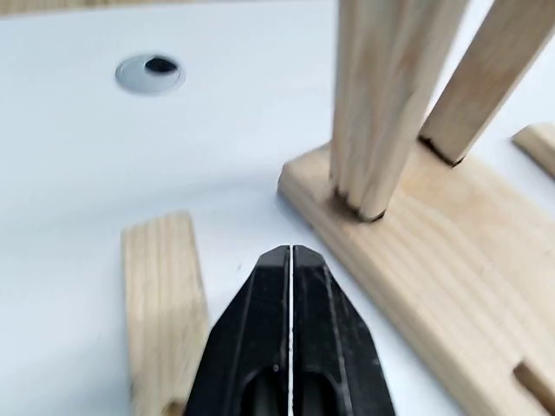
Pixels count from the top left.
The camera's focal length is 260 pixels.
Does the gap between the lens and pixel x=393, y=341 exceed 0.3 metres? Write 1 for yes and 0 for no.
0
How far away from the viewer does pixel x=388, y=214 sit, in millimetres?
174 millimetres
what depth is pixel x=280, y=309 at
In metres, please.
0.064 metres
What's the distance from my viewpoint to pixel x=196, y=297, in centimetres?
14.5 centimetres
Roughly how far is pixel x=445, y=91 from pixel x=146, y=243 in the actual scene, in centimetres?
22.1 centimetres
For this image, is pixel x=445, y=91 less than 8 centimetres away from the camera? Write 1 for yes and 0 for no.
0
